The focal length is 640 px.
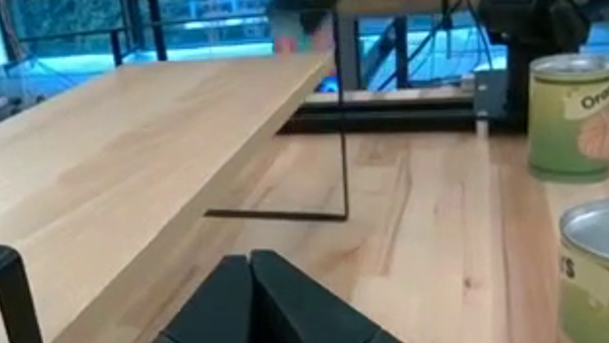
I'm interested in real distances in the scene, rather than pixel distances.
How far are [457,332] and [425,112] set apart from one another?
41.2 cm

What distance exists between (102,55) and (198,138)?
173.59 inches

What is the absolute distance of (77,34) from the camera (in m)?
4.380

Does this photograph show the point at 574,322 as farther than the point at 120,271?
Yes

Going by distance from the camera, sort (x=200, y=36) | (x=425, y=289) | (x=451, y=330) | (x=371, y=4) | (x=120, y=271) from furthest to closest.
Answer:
1. (x=200, y=36)
2. (x=371, y=4)
3. (x=425, y=289)
4. (x=451, y=330)
5. (x=120, y=271)

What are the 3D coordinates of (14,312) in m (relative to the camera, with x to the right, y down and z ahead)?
(-0.073, 0.036, 0.151)

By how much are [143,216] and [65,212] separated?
3.7 centimetres

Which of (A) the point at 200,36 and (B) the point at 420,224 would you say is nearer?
(B) the point at 420,224

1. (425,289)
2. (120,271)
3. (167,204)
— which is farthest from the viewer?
(425,289)

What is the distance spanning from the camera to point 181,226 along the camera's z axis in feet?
0.806

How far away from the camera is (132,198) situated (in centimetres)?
26.0

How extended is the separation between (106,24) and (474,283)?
14.392ft

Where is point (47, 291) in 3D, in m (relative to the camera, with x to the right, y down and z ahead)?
(-0.082, 0.038, 0.192)

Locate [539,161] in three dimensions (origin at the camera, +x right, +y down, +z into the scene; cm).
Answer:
(20.6, -0.9, 61.9)

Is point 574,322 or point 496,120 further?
point 496,120

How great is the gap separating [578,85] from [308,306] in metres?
0.549

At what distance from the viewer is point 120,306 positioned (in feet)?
0.653

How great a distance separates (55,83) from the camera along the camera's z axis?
4179 mm

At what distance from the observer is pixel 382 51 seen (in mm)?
2890

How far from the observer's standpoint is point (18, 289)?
151 millimetres

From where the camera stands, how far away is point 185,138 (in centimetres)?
33.1

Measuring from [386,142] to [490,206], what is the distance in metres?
0.200

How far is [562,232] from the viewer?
316 mm
